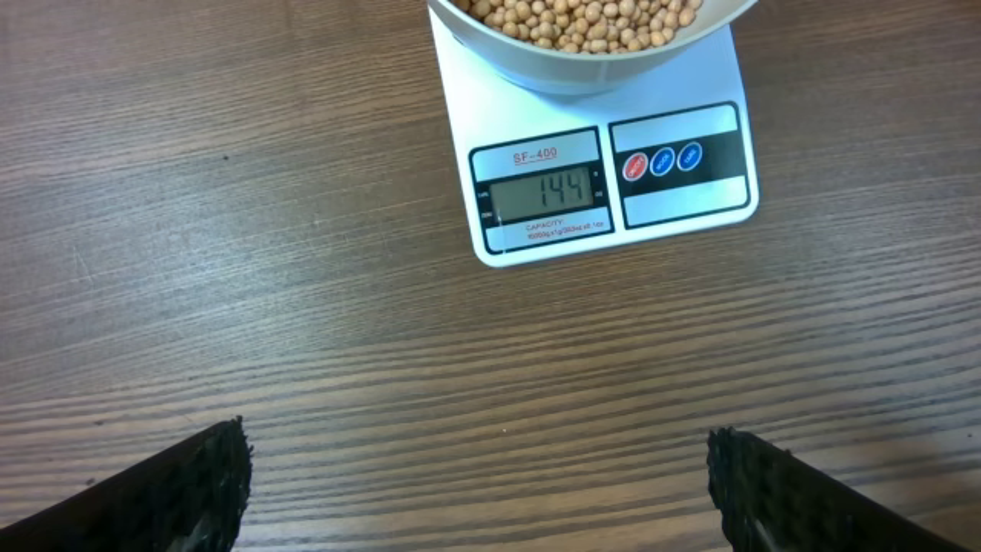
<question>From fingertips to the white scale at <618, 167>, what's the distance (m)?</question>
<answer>The gap between the jaw tips and the white scale at <618, 167> is about 0.196 metres.</answer>
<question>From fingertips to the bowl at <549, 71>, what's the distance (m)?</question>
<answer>The gap between the jaw tips and the bowl at <549, 71> is about 0.150 metres.</answer>
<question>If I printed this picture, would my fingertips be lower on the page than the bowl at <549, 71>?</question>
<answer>Yes.</answer>
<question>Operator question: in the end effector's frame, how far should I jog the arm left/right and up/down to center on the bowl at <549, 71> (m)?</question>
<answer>The alignment correction needed for the bowl at <549, 71> in the gripper's frame is 0.023 metres right and 0.059 metres up.</answer>
